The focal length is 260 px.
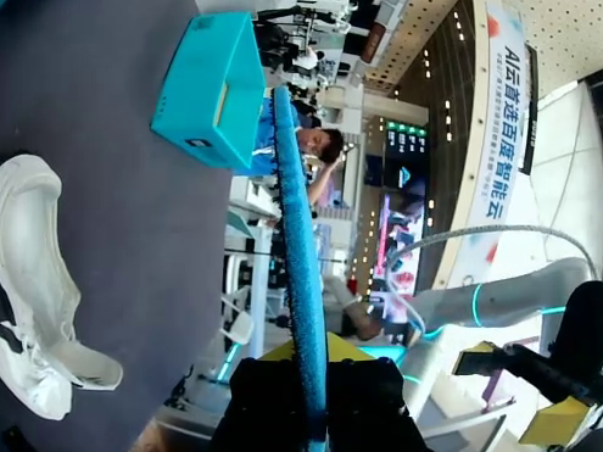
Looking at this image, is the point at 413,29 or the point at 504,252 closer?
the point at 504,252

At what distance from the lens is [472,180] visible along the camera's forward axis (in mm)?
5139

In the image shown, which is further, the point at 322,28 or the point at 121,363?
the point at 322,28

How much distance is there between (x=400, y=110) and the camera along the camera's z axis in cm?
667.0

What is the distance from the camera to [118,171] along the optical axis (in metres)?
0.347

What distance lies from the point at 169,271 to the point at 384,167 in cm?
688.2

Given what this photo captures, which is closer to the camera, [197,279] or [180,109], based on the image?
[180,109]

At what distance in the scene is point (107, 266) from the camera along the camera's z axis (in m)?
0.339

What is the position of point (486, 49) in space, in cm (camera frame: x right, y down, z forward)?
(478.1, -482.3, 428.3)

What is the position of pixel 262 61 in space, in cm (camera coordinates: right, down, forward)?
(-25.8, -102.3, 135.9)

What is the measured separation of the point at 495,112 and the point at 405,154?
2901mm

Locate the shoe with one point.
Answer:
(23, 289)

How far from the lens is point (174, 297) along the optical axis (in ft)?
2.000

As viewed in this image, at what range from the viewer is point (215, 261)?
3.137 feet

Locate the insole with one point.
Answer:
(299, 289)

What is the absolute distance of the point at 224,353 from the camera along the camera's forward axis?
3674 millimetres

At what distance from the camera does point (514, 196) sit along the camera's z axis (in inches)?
196.47

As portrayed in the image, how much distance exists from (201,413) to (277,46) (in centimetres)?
278.0

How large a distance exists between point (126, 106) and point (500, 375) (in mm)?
2680
